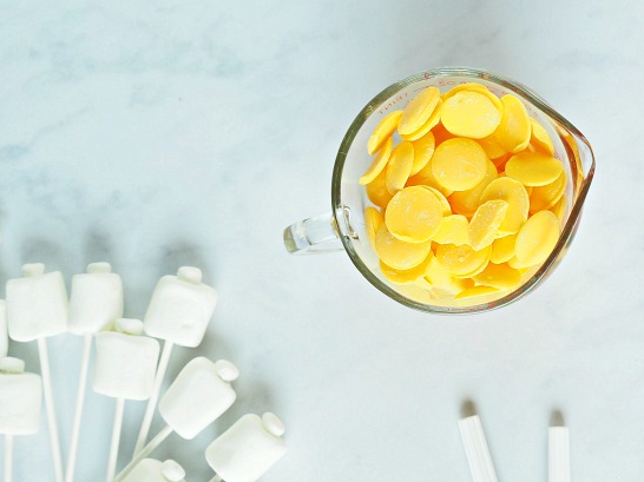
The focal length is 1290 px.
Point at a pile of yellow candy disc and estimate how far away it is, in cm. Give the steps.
Location: (461, 196)
Edge pixels: (459, 302), (466, 83)
Size in pixels = √((466 - 459)² + (302 - 83)²) = 219 px
Real size ≈ 7.9 cm
Depth = focal length · real size / size in pixels = 1290 · 7.9 / 219 = 46.5 cm
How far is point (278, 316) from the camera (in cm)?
53.9
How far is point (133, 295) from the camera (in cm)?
54.0
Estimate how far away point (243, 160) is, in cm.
53.8
